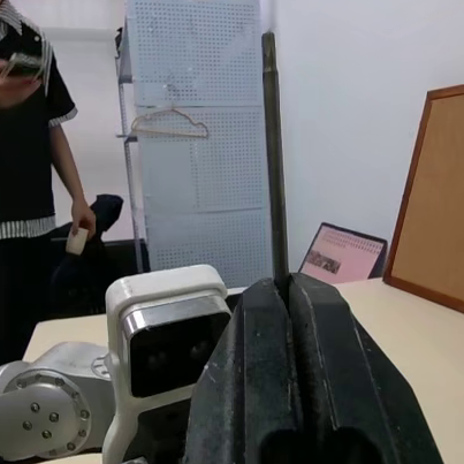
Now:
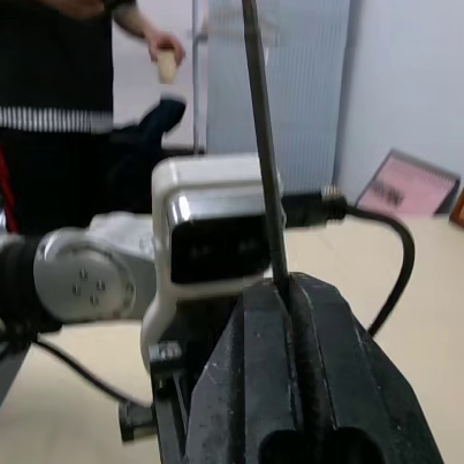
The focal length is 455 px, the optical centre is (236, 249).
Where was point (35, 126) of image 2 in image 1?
out of view
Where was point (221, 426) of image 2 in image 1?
on the gripper
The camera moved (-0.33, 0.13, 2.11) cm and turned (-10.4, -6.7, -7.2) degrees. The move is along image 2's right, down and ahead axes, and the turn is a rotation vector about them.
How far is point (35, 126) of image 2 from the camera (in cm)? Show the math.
Same point in image 1: out of view, so can't triangulate
Depth by eye ≈ 104.6 cm
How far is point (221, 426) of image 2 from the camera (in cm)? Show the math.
Same point in image 1: it moves with the camera, so can't triangulate
Depth by eye ≈ 6.1 cm
